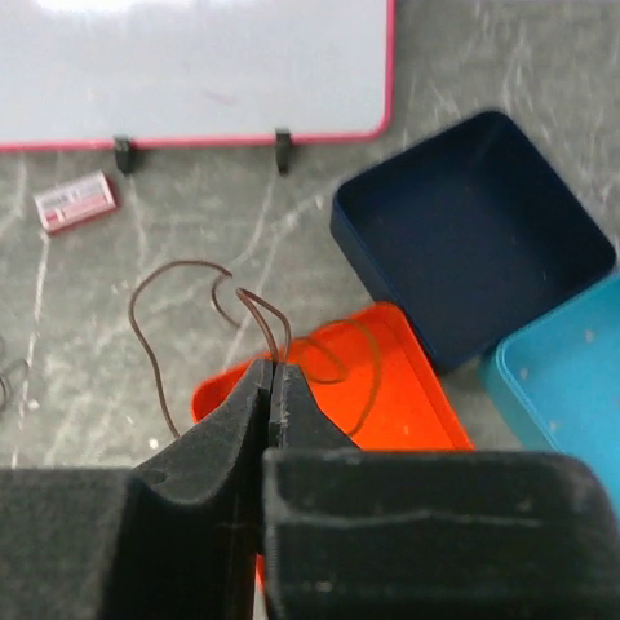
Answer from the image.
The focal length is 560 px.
(1) Find the true width of the dark blue tray located at (469, 238).
A. 19.3 cm
B. 93.2 cm
C. 42.4 cm
Solution: A
(2) What is the maximum extent of the small red-and-white box located at (78, 200)?
A. 5.0 cm
B. 7.1 cm
Solution: B
(3) distance from camera to the small red-and-white box located at (78, 200)?
A. 52.3 cm
B. 11.3 cm
C. 24.4 cm
Solution: A
(4) Guess how far the dark blue tray located at (469, 238) is from the lens.
A. 234.8 cm
B. 52.6 cm
C. 86.7 cm
D. 142.7 cm
Solution: B
(5) Find the real distance, not the image one, between the small red-and-white box located at (78, 200) and the dark blue tray located at (469, 238).
A. 54.8 cm
B. 36.9 cm
Solution: B
(6) Estimate depth: the orange tray located at (412, 423).
A. 47.6 cm
B. 23.0 cm
Solution: A
